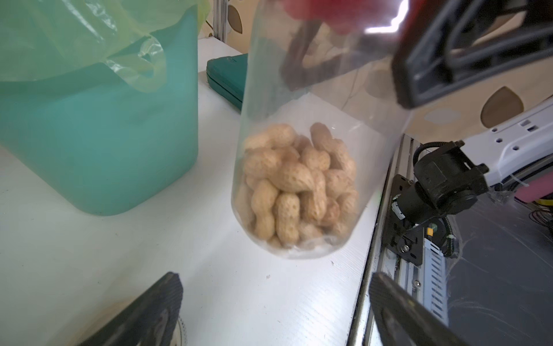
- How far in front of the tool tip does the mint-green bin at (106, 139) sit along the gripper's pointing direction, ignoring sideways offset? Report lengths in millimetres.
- 113 mm
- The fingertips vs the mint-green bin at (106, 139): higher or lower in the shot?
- lower
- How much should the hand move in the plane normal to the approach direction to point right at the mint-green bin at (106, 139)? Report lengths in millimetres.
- left: 159 mm; up: 32 mm
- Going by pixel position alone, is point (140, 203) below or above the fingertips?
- above
